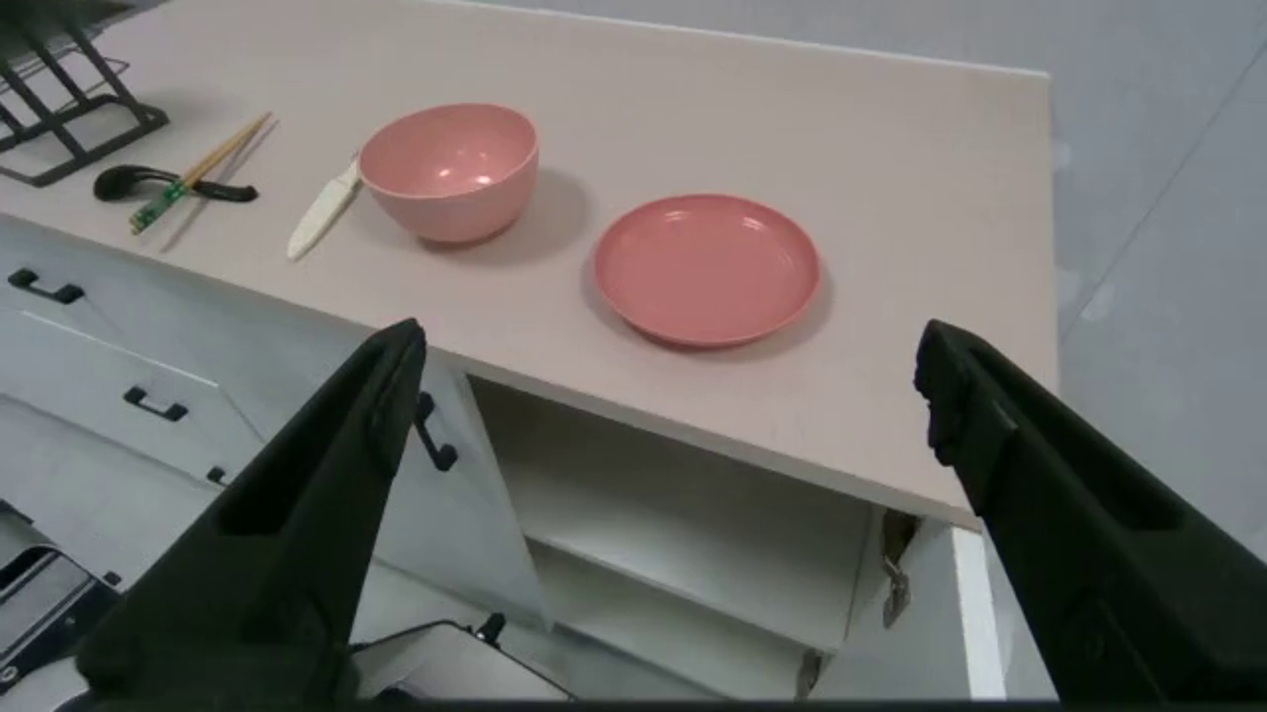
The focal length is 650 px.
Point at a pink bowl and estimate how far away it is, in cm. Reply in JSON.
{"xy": [450, 157], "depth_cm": 56.9}
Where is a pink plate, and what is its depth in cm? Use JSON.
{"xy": [705, 260], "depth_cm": 50.7}
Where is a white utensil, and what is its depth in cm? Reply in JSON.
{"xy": [331, 200], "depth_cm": 58.1}
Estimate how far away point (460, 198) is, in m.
0.463
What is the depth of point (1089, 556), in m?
0.077
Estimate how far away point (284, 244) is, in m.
0.554
